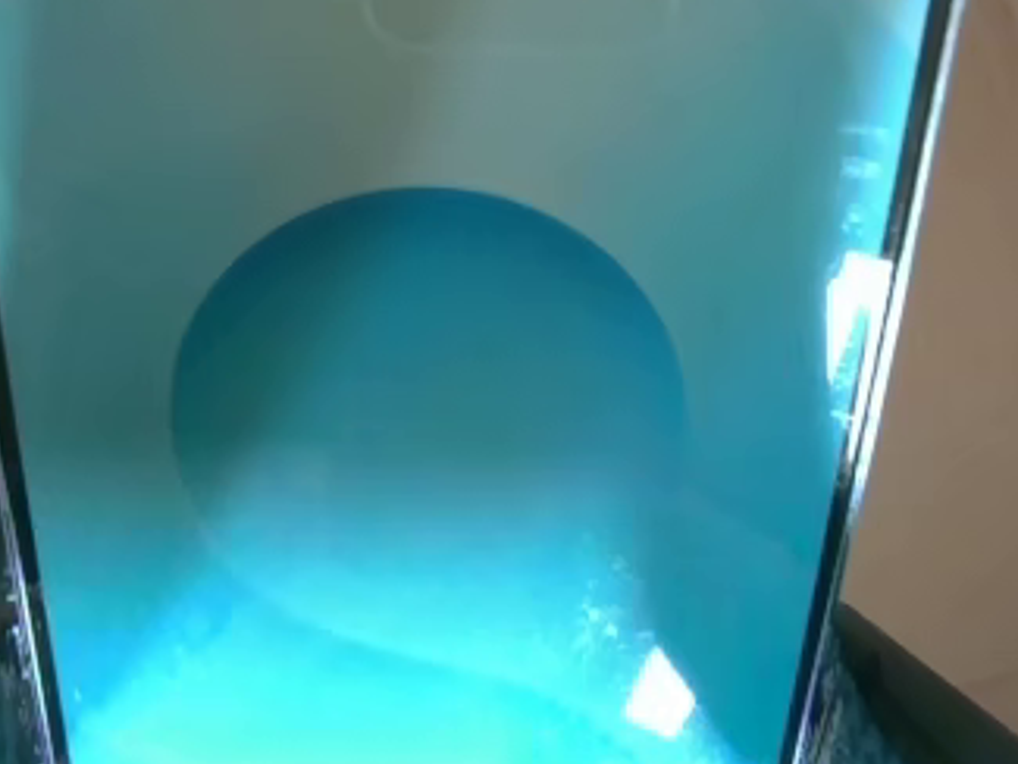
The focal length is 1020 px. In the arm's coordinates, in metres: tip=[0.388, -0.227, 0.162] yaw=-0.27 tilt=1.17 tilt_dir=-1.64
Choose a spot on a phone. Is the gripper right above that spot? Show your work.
Phone: pixel (436, 73)
Going straight down, the gripper lands at: (424, 653)
Error right in the picture ≈ 0.021 m
Error up in the picture ≈ 0.025 m
Picture right, in the arm's axes = (cos(yaw), sin(yaw)) = (cos(-0.27), sin(-0.27)) = (0.964, -0.267)
Picture up, in the arm's axes = (-sin(yaw), cos(yaw)) = (0.267, 0.964)
Move = error right * picture right + error up * picture up = 0.021 * (0.964, -0.267) + 0.025 * (0.267, 0.964) = (0.027, 0.018) m
Target = tip + move = (0.388, -0.227) + (0.027, 0.018) = (0.415, -0.209) m
Distance to move = sqrt(0.027^2 + 0.018^2) = 0.032 m
Lined up (within 0.02 m)? 0.032 >= 0.02, so no
